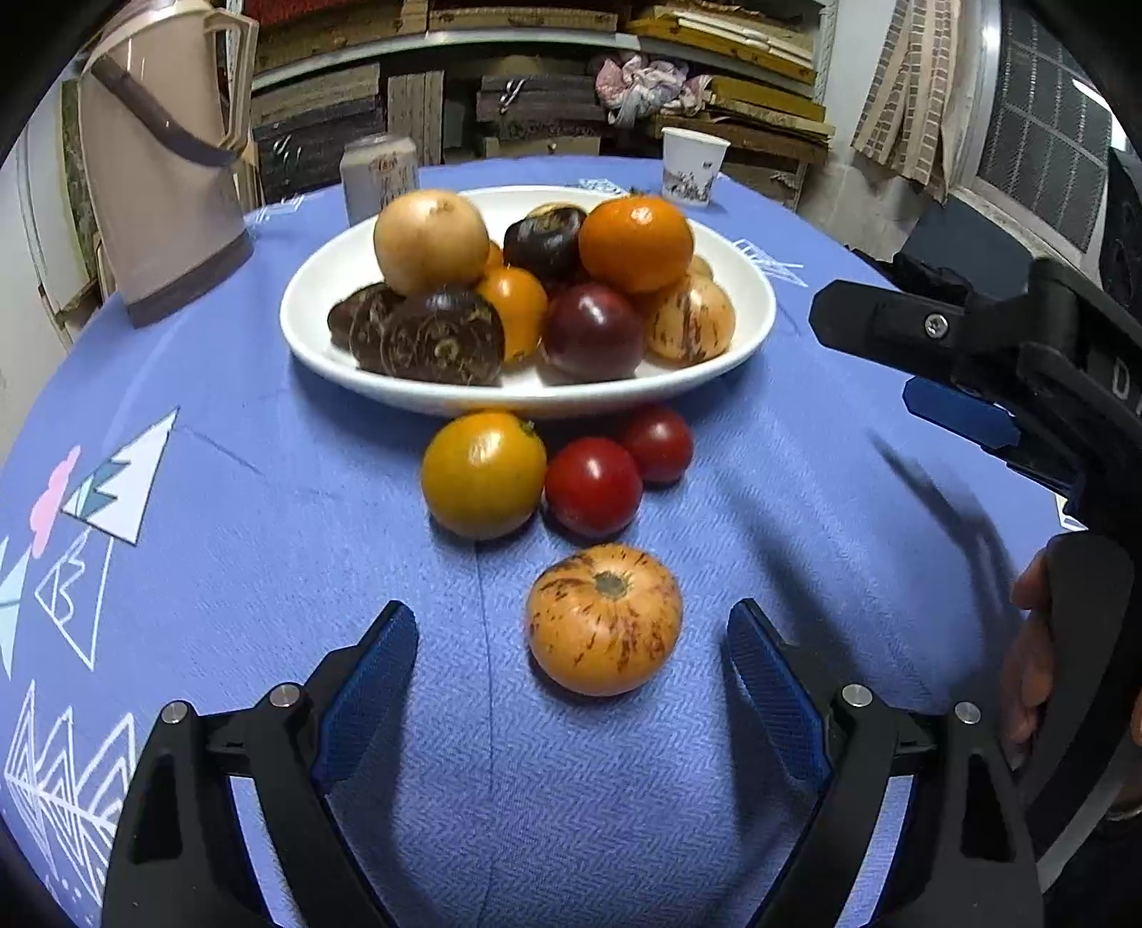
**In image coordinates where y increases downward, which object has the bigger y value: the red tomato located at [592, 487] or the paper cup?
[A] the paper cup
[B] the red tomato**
B

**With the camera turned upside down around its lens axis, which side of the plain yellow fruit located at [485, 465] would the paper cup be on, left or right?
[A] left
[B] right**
A

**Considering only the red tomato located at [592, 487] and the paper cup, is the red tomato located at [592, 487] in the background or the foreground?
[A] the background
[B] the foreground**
B

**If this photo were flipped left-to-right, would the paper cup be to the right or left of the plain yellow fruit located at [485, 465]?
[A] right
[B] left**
B

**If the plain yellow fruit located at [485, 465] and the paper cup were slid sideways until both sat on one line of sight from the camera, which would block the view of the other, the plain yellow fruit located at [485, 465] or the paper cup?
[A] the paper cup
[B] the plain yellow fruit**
B

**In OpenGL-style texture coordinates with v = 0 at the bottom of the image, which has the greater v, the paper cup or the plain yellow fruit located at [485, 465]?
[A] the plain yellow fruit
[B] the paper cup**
B

